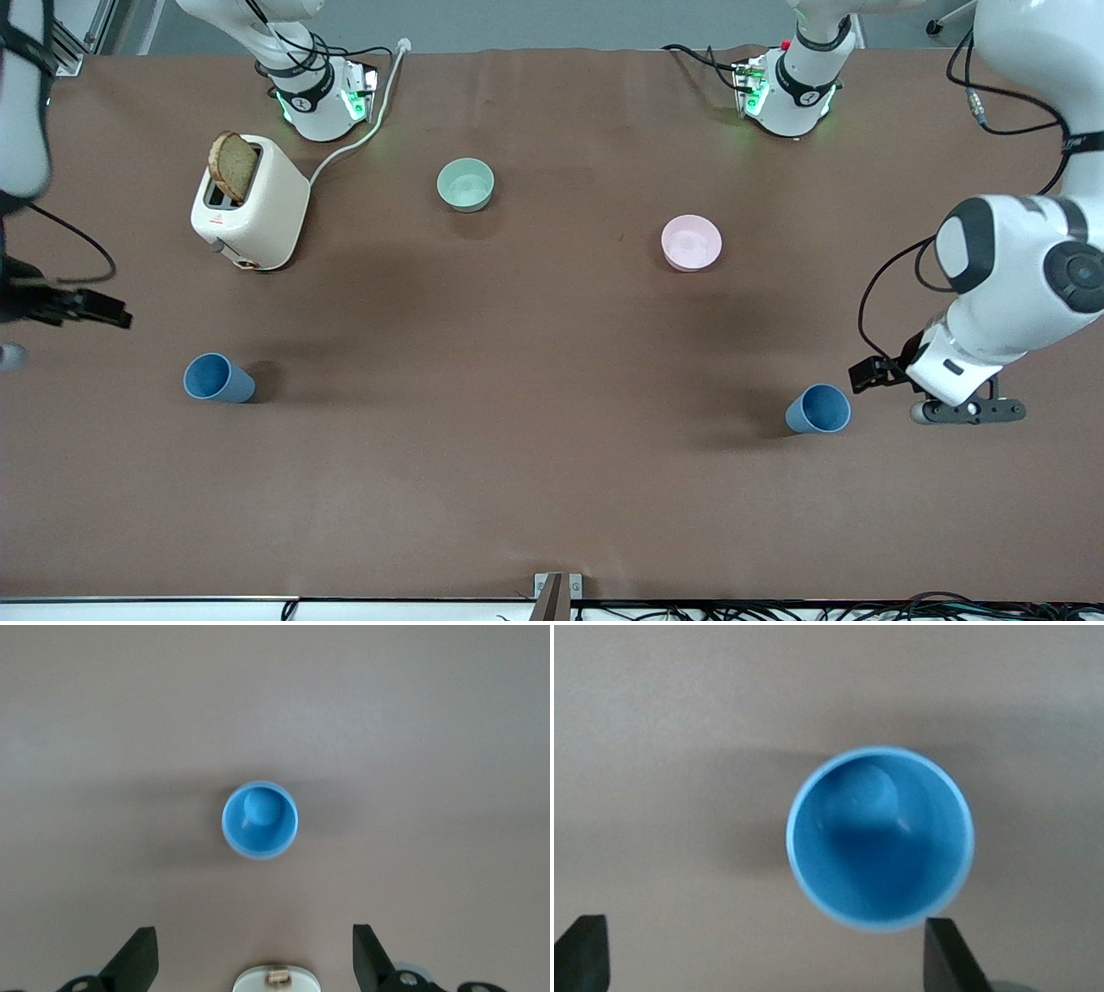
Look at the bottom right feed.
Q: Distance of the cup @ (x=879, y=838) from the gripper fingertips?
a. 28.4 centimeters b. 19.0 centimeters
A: b
